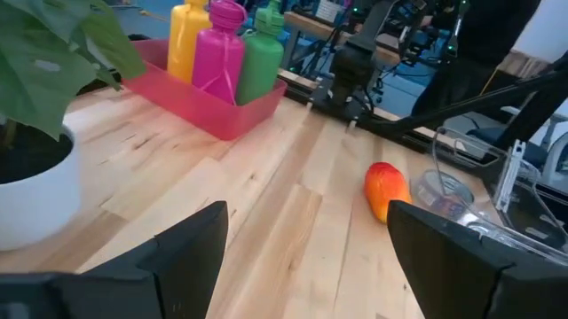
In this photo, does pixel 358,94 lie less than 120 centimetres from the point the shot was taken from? yes
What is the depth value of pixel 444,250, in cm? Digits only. 7.5
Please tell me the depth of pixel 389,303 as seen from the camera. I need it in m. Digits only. 0.302
